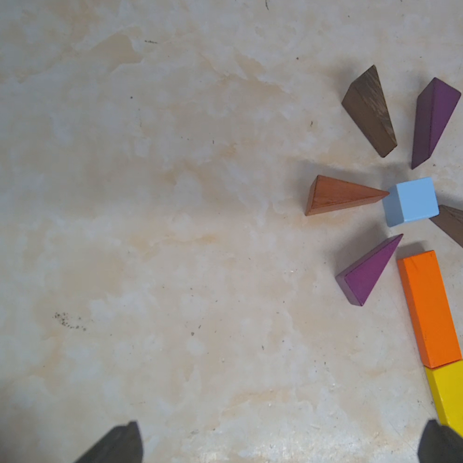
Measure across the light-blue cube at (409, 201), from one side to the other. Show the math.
True size ≈ 2.9 cm
Edge pixels: (404, 182), (414, 220)
Apparent size = √((414 − 404)² + (220 − 182)²) = 39 px
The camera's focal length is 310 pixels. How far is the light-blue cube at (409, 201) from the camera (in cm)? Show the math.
Depth = focal length × true size ÷ apparent size = 310 × 2.9 ÷ 39 = 23.1 cm
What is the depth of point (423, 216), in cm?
24.6
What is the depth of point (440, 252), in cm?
27.6
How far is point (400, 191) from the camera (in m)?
0.25
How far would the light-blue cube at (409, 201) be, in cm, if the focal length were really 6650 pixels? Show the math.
Depth = focal length × true size ÷ apparent size = 6650 × 2.9 ÷ 39 = 494.5 cm
